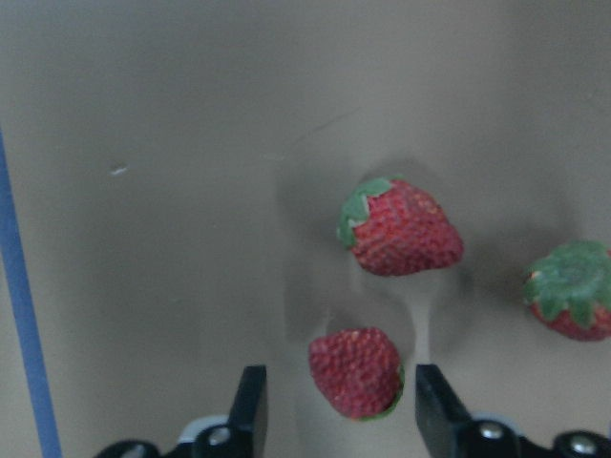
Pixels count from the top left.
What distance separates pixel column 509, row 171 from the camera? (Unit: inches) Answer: Maybe 6.0 inches.
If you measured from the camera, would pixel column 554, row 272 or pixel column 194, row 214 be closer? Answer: Pixel column 554, row 272, I think.
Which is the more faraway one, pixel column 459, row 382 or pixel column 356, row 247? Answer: My answer is pixel column 459, row 382.
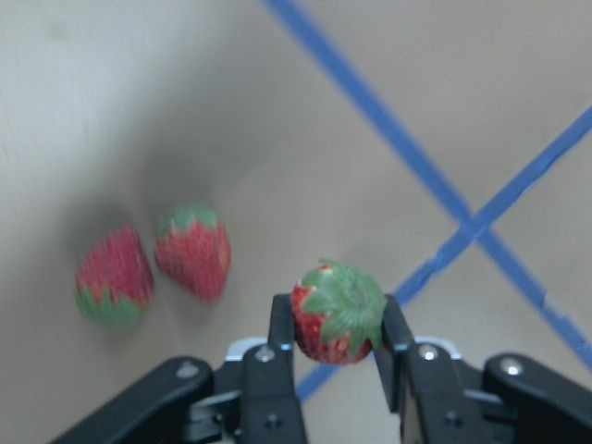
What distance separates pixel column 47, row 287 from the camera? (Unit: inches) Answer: Maybe 7.7 inches.
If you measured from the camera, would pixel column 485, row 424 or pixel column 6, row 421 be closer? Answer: Pixel column 485, row 424, I think.
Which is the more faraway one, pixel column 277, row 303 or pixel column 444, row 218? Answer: My answer is pixel column 444, row 218.
